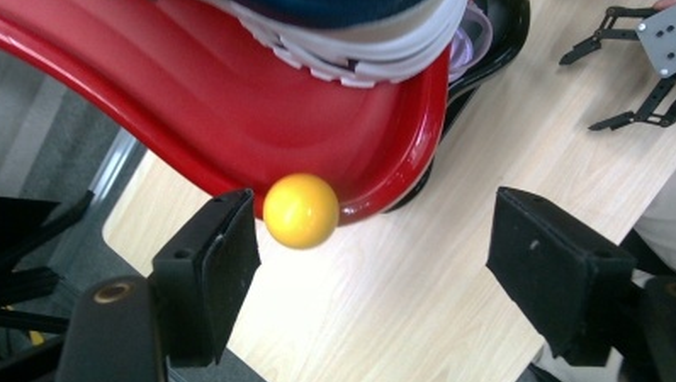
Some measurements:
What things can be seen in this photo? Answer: A yellow ball, a red tray, a white ridged object, a black tray, a light wood table and black grippers.
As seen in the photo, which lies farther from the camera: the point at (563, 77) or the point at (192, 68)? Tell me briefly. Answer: The point at (563, 77) sits farther back.
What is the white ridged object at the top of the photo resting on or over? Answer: It is on or over the red tray.
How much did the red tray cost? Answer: The photo doesn't show the red tray's price, so I can't tell.
